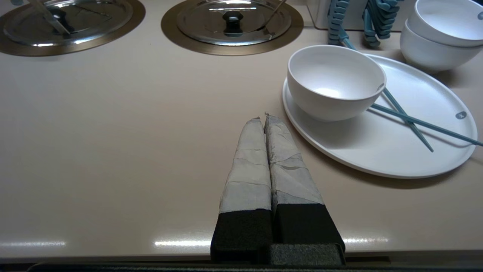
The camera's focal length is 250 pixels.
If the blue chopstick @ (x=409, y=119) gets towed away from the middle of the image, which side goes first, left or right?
Right.
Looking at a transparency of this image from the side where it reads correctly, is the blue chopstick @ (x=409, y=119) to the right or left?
Right.
